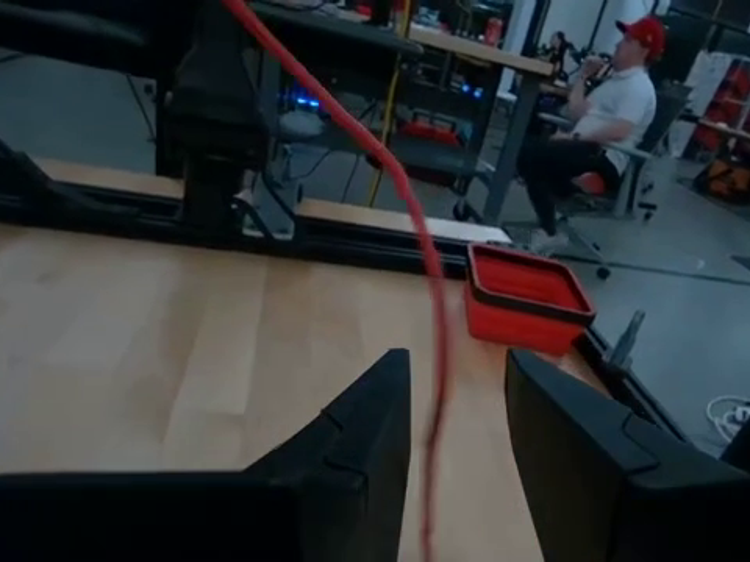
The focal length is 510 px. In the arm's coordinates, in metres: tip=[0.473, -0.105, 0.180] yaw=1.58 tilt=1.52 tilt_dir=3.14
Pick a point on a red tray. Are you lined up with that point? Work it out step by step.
Red tray: at (528, 309)
Spot straight below the gripper: below the picture
Gap right in the picture ≈ 0.121 m
Gap up in the picture ≈ 0.305 m
Picture right, in the arm's axes = (cos(yaw), sin(yaw)) = (cos(1.58), sin(1.58)) = (-0.009, 1.000)
Picture up, in the arm's axes = (-sin(yaw), cos(yaw)) = (-1.000, -0.009)
Move = gap right * picture right + gap up * picture up = 0.121 * (-0.009, 1.000) + 0.305 * (-1.000, -0.009) = (-0.306, 0.118) m
New position = tip + move = (0.473, -0.105) + (-0.306, 0.118) = (0.167, 0.013) m
Distance to move = sqrt((-0.306)^2 + 0.118^2) = 0.328 m
Lined up (within 0.02 m)? 0.328 >= 0.02, so no
